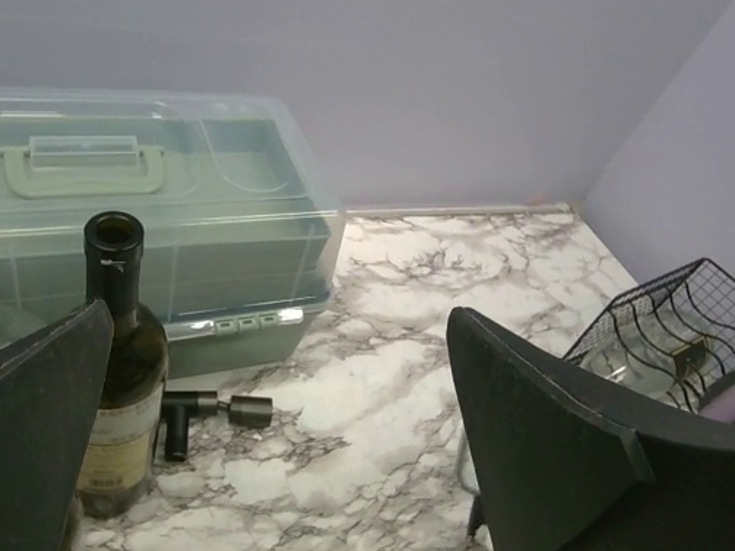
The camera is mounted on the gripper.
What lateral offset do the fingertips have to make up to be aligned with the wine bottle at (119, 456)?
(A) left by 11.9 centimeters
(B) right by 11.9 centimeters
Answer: A
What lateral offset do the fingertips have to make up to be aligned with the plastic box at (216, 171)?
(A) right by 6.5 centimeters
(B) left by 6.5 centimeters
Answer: B
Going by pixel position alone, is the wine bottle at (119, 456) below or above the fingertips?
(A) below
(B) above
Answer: A
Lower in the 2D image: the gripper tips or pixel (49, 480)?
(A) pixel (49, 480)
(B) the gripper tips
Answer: A
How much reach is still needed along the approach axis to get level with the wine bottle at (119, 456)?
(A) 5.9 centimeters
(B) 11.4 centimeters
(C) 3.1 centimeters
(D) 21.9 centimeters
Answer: A
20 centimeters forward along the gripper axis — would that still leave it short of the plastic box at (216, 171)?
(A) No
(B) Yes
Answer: B
